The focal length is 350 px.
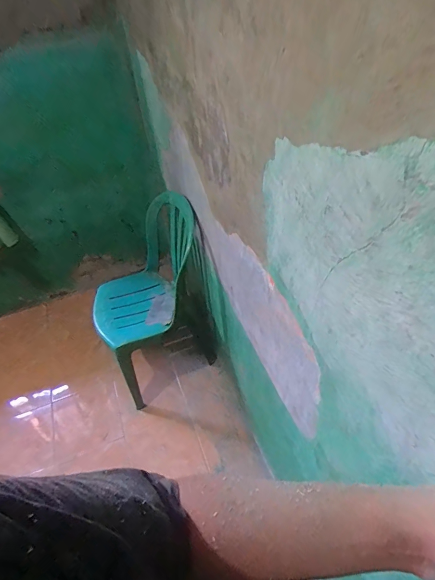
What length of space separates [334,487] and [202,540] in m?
0.125

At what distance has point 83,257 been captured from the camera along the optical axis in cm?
213.7

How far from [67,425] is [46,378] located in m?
0.435

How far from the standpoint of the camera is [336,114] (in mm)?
384

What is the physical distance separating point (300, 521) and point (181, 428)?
4.396 ft

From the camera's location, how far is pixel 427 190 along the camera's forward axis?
0.305 m

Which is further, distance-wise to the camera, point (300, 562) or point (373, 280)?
point (373, 280)

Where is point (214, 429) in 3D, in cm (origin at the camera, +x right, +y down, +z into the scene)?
(-1.4, 63.5, 160.5)

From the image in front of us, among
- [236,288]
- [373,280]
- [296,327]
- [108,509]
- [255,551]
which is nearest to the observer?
[108,509]

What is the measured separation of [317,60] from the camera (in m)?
0.388

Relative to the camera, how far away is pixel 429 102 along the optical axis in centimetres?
27.7

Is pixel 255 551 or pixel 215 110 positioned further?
pixel 215 110

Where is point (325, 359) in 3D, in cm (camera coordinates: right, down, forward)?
(18.3, 11.8, 59.7)

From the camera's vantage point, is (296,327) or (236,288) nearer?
(296,327)

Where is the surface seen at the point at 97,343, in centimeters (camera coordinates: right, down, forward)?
(-67.6, 30.1, 199.2)

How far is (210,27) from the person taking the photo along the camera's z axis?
644 millimetres

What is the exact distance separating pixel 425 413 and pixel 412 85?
1.105 ft

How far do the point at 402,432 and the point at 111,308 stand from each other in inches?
51.02

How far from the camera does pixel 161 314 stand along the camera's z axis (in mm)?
1504

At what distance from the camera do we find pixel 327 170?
0.427 metres

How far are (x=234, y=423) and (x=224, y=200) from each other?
1.109m

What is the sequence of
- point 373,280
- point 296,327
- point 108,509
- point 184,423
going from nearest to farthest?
1. point 108,509
2. point 373,280
3. point 296,327
4. point 184,423

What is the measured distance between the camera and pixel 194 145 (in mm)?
960
